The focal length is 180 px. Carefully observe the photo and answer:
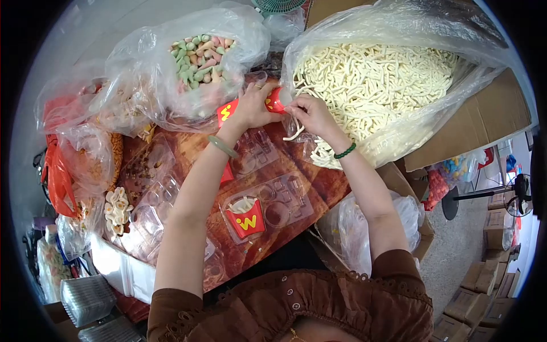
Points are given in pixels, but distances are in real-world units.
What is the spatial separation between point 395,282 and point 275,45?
594 millimetres

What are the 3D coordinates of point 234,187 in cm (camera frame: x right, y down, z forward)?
(-10.2, 3.0, 40.8)

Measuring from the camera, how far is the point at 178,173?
40.8 cm

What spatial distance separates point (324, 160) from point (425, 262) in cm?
175.4

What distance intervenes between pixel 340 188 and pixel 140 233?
22.69 inches

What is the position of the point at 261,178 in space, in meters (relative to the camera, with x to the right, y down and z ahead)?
(-0.038, 0.009, 0.421)

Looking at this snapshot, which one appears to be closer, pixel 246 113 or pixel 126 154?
pixel 246 113

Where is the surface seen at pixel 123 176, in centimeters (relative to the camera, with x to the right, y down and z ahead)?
(-48.3, 0.6, 38.6)

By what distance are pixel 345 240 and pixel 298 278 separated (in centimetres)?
45.1

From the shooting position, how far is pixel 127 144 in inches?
16.25

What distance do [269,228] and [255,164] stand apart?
0.515 ft

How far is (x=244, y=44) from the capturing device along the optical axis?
35.3cm

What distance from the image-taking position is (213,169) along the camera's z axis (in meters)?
0.299

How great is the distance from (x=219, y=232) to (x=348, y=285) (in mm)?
307

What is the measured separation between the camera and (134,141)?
41.3cm

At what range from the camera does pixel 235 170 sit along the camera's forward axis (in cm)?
40.9

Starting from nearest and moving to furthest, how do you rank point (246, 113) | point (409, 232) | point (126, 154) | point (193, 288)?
point (193, 288)
point (246, 113)
point (126, 154)
point (409, 232)

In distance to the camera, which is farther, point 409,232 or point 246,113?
point 409,232

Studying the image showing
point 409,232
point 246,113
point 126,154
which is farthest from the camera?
point 409,232

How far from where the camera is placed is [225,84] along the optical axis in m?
0.406

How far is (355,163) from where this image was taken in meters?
0.335

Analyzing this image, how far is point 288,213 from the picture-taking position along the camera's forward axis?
405 millimetres

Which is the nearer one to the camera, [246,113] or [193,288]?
[193,288]
